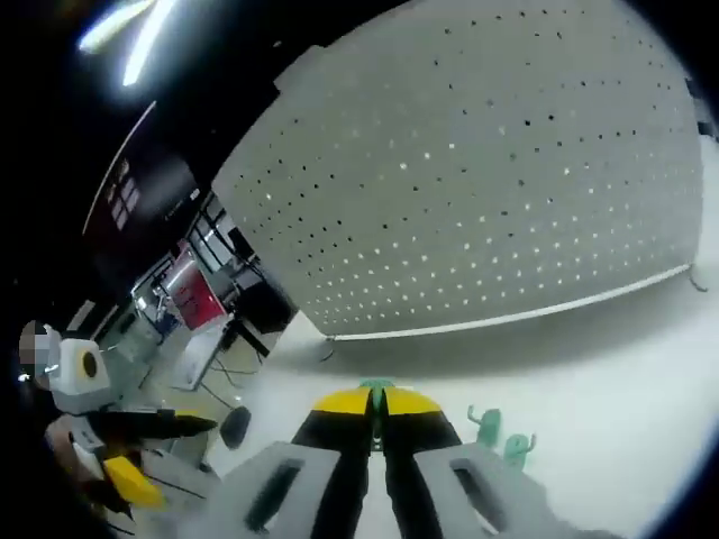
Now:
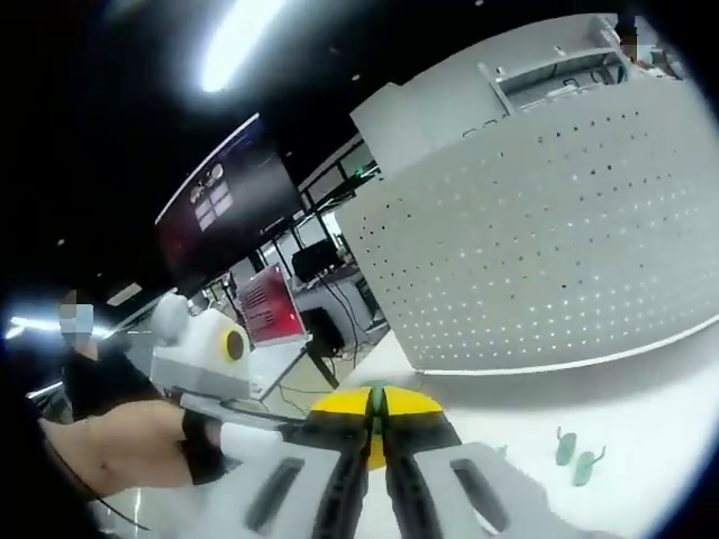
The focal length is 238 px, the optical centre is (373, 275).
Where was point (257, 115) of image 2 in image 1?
[154, 103]
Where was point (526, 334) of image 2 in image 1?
[427, 288]
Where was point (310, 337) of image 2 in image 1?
[231, 316]
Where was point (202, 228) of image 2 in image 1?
[120, 228]
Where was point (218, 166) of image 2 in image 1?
[125, 162]
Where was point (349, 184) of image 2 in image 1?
hidden
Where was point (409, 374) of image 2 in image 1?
[321, 341]
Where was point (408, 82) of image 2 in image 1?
[334, 43]
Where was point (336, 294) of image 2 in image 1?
hidden
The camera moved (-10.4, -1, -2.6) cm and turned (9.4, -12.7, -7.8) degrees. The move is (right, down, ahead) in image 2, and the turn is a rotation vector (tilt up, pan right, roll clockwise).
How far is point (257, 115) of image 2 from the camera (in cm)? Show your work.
Match in image 1: (154, 103)
Lens distortion: too large to triangulate
Depth ≈ 50.0 cm
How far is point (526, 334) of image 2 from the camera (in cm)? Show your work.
Match in image 1: (427, 288)
Lens distortion: too large to triangulate
Depth ≈ 29.8 cm
